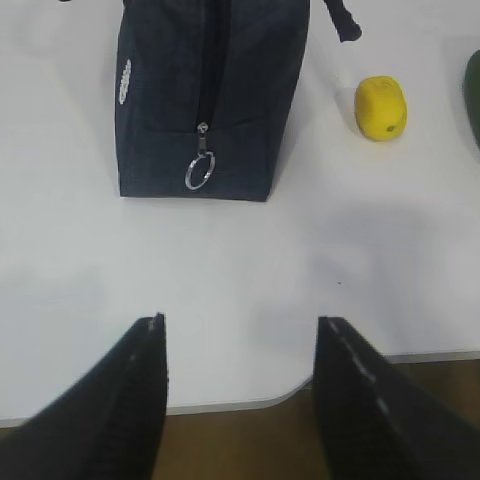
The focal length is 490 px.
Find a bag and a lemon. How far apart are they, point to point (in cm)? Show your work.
Bag: at (207, 90), depth ≈ 32.0 cm
Lemon: at (381, 106), depth ≈ 46.9 cm
Difference across the image ≈ 16.0 cm
Depth difference = 46.9 - 32.0 = 14.9 cm
Total distance = √(difference across the image² + depth difference²) = √(16.0² + 14.9²) = 21.9 cm
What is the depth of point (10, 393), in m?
0.327
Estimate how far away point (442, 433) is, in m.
0.071
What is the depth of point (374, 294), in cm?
39.3
